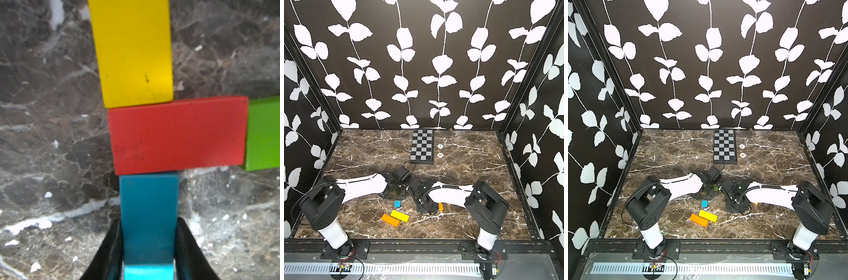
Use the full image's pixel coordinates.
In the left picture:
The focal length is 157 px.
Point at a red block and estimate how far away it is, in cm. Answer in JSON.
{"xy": [178, 135], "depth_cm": 6.8}
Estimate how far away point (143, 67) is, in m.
0.062
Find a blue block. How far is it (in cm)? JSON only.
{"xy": [149, 201], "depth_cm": 7.7}
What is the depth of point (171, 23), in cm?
7.1
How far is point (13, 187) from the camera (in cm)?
9.2
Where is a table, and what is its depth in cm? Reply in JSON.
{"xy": [22, 121], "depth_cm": 8.2}
